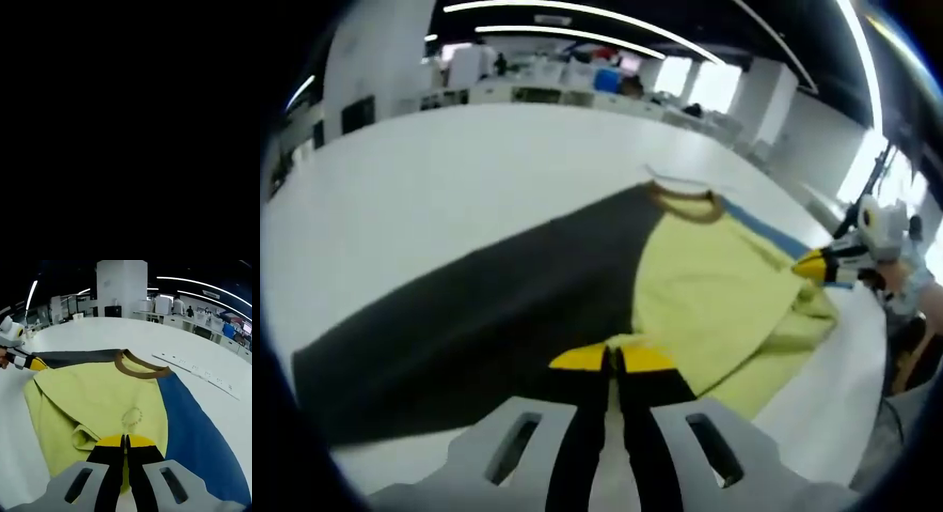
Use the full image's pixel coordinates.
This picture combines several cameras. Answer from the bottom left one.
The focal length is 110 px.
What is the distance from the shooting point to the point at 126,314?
2284 millimetres

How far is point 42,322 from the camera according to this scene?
377.5 centimetres

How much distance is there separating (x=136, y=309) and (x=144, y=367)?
9.527 feet

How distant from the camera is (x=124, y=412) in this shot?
0.520 ft

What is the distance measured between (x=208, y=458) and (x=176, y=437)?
0.204 ft

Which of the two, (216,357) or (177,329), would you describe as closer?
(216,357)

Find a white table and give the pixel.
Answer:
[233,418]

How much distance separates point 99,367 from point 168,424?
0.629ft

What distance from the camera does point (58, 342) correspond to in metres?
0.458

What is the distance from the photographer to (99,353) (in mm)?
303

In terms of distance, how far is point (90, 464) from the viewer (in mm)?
59

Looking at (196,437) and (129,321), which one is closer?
(196,437)

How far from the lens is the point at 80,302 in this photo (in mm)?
4279

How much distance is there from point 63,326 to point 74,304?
5.516 meters

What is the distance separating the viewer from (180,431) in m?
0.132

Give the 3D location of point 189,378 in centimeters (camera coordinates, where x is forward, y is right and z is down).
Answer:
(23.2, 15.0, -1.9)

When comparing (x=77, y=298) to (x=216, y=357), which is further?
(x=77, y=298)

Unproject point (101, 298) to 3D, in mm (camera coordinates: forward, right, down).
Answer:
(2291, -669, -2393)
